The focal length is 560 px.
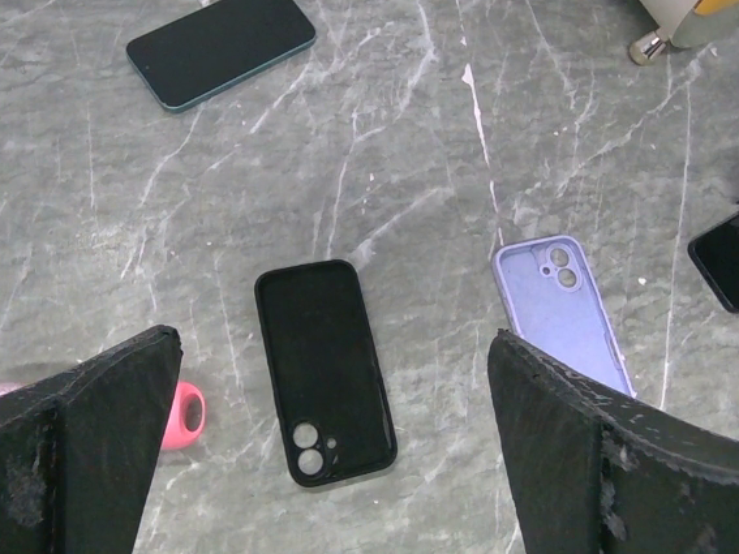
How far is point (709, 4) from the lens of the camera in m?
0.427

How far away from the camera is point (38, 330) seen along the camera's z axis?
0.376m

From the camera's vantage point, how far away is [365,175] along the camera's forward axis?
0.451 meters

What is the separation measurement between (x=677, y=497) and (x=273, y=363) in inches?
13.68

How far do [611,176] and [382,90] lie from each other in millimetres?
212

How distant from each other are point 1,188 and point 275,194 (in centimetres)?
19.8

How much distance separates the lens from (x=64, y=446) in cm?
8.9

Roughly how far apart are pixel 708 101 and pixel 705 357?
249 millimetres

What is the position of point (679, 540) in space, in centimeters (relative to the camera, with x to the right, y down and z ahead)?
(3.5, 2.9, 6.4)

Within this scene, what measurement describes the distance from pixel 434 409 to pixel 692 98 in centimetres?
39.0

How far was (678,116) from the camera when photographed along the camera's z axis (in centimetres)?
52.4

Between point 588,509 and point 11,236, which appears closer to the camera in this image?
point 588,509

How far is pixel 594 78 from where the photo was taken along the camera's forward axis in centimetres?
51.9

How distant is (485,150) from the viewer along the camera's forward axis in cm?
47.7

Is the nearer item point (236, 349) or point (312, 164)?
point (236, 349)

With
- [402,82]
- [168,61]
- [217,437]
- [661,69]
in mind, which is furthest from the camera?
[661,69]

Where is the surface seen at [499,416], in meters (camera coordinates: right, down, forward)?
(0.032, 0.034, 0.138)

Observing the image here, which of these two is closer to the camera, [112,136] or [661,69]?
[112,136]

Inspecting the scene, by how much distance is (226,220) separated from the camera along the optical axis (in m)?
0.420

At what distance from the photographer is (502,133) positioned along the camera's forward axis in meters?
0.485

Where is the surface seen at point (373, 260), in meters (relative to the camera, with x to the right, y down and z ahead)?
(0.003, -0.013, 0.432)

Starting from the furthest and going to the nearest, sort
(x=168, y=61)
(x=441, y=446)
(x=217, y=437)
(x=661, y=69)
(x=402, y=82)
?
(x=661, y=69)
(x=402, y=82)
(x=168, y=61)
(x=441, y=446)
(x=217, y=437)

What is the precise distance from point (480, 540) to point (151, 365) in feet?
1.092
